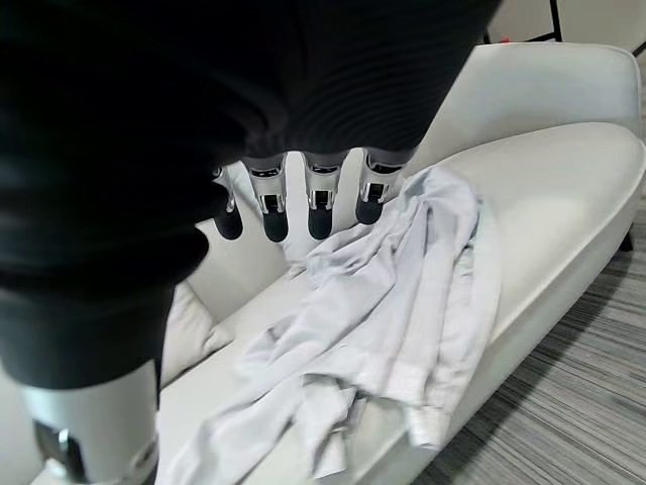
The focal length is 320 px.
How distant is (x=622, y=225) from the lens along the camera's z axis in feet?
1.628

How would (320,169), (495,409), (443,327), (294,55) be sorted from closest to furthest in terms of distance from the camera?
1. (294,55)
2. (320,169)
3. (443,327)
4. (495,409)

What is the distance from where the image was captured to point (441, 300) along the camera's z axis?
0.439 metres

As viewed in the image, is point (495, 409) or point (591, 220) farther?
point (495, 409)

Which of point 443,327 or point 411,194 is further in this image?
point 411,194

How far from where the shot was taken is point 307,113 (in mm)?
70

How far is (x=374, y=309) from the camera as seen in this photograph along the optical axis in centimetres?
49.0

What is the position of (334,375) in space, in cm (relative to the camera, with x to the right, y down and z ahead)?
(3.7, 16.2, 43.9)

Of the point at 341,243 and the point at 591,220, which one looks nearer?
the point at 591,220

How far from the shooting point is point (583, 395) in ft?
1.977

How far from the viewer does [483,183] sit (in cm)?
58.0

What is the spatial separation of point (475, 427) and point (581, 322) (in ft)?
1.085

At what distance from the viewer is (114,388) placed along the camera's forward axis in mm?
58

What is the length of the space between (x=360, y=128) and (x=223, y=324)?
2.220 feet

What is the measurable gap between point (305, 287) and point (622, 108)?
2.130ft

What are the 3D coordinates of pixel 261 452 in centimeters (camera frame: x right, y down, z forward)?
(-6.0, 25.3, 41.6)

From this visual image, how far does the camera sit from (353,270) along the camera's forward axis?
23.02 inches

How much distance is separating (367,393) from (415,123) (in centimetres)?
39.4

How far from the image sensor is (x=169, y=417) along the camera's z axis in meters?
0.573

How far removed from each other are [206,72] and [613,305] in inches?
37.05

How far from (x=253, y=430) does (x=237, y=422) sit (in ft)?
0.082

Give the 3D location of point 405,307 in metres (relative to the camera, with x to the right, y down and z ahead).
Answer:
(0.139, 0.071, 0.455)

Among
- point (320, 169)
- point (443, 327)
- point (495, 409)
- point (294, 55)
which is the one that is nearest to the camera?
point (294, 55)
